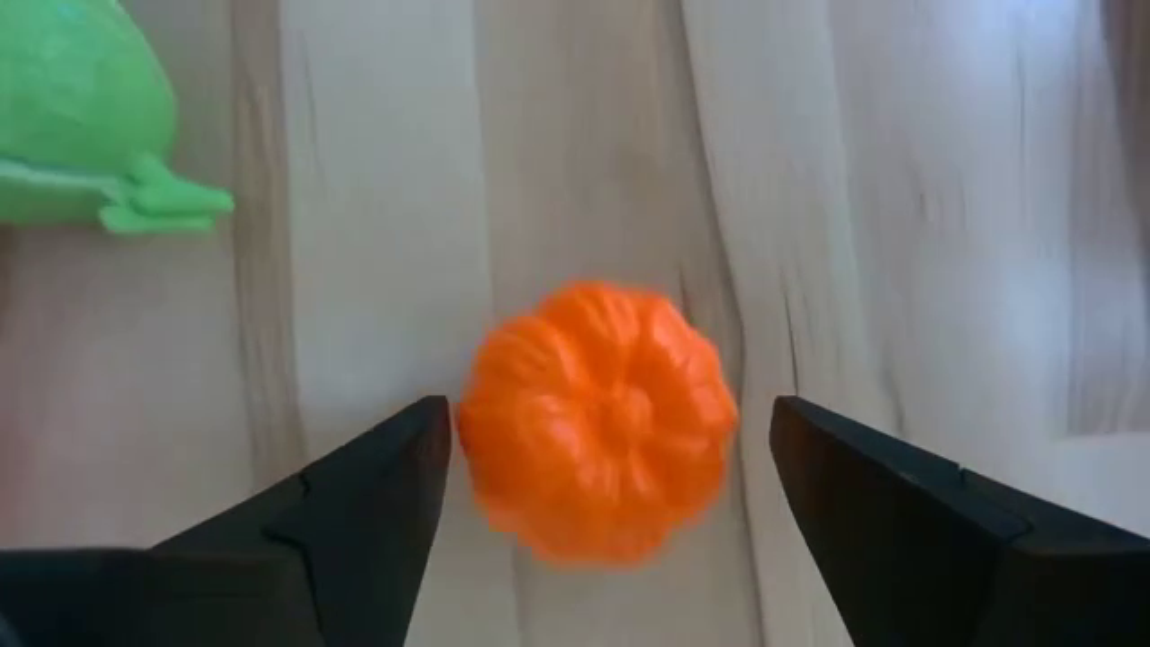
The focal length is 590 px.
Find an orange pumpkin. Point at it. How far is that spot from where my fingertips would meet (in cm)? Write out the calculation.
Where the fingertips would meet: at (629, 422), depth ~ 10.9 cm
Orange pumpkin: at (597, 410), depth ~ 10.9 cm
Forward = object depth - fingertip depth = 10.9 - 10.9 = 0.0 cm
Right of the fingertips ~ -0.6 cm
Down from the fingertips ~ -0.2 cm
Total distance = sqrt(forward**2 + right**2 + down**2) = sqrt(0.0**2 + (-0.6)**2 + (-0.2)**2) = 0.6 cm
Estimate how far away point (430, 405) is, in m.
0.10
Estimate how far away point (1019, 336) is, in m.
0.14
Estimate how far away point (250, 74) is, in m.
0.14
